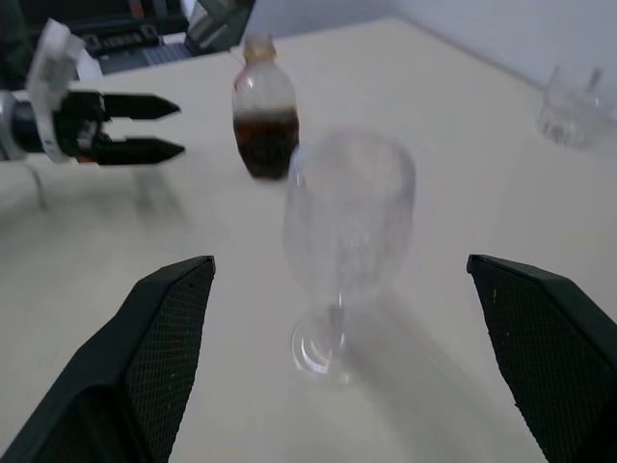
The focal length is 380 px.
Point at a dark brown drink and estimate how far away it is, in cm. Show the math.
Position in the image: (266, 137)
Endpoints: (239, 149), (297, 142)
Span in pixels = √((297 - 239)² + (149 - 142)²) = 58 px
Actual span ≈ 6.3 cm
Distance from the camera = focal length × actual span / span in pixels = 380 × 6.3 / 58 = 41.3 cm
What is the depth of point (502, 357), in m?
0.086
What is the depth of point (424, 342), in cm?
30.7
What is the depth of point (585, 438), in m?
0.062
